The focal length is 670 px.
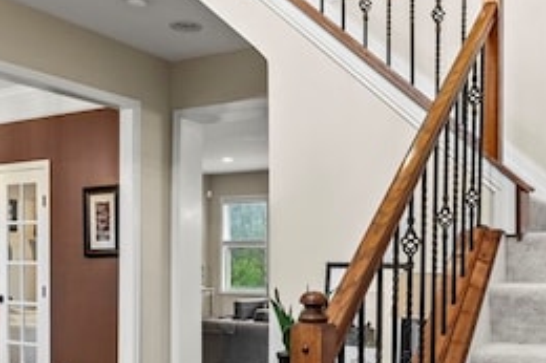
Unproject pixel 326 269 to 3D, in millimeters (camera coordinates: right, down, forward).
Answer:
(250, 407, 3012)

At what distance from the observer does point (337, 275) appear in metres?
3.00

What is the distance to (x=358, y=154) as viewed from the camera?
3052mm

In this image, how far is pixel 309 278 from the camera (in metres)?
3.09

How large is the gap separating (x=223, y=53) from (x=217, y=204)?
6.03m

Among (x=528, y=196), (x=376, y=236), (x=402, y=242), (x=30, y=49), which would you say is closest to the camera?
(x=376, y=236)

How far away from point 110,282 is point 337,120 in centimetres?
294

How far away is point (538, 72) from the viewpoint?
135 inches

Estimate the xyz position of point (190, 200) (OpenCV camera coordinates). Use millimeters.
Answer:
(-620, 160, 5199)

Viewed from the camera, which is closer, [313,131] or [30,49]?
[313,131]

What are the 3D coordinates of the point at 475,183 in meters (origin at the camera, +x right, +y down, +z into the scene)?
(0.78, 0.01, 2.51)

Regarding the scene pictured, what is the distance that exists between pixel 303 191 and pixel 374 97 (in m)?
0.55

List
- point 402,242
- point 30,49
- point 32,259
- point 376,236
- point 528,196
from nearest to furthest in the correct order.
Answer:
point 376,236
point 402,242
point 528,196
point 30,49
point 32,259

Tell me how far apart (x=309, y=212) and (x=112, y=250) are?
2.65 metres

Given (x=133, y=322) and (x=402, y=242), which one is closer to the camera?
(x=402, y=242)

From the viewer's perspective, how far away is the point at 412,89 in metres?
2.91

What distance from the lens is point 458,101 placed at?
240cm

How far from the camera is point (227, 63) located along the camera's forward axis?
16.2 feet

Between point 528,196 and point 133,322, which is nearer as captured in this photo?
point 528,196

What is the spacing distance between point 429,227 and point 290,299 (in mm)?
769

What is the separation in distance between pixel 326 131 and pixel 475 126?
0.85m

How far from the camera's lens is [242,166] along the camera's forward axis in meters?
10.1

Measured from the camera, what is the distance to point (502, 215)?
2692mm
